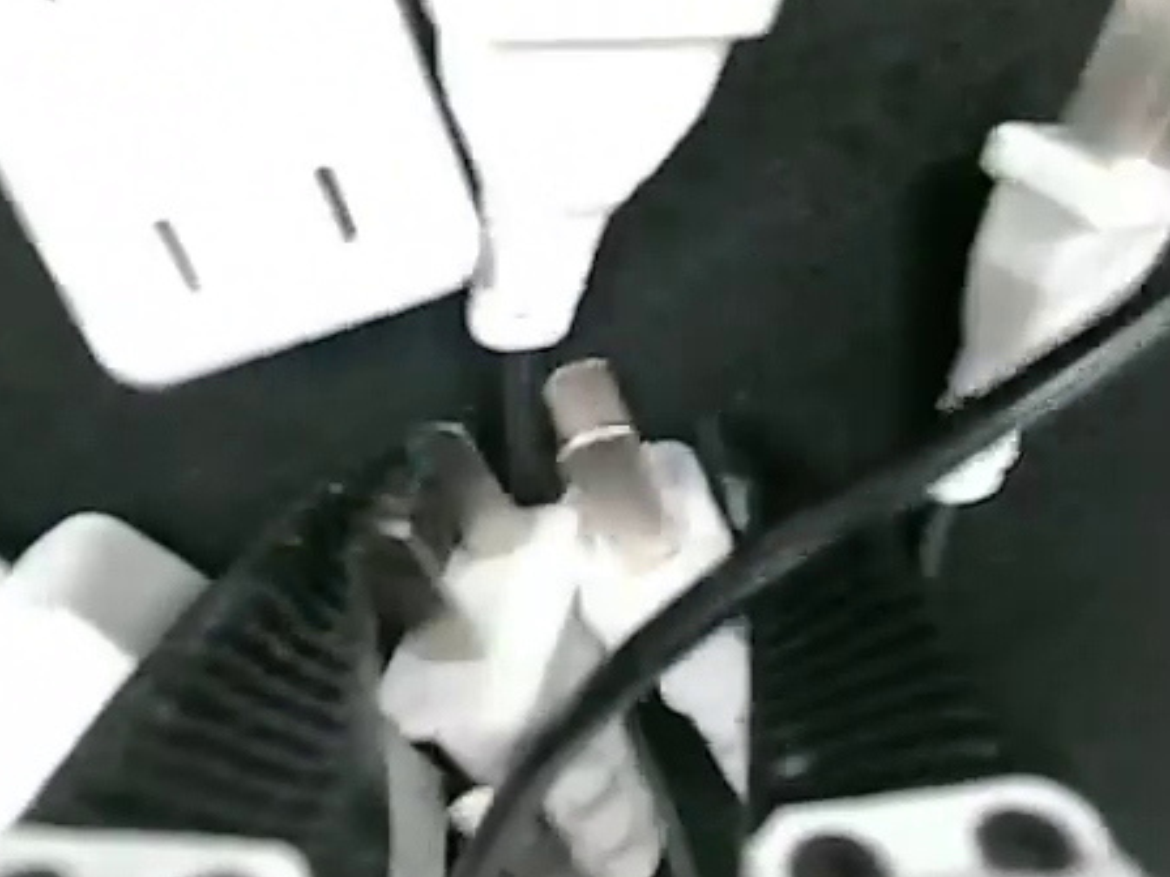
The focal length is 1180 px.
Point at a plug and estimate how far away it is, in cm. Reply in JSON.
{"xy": [1095, 194], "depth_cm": 10.5}
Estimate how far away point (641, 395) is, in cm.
12.4
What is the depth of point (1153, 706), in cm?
15.7
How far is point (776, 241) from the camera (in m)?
0.119
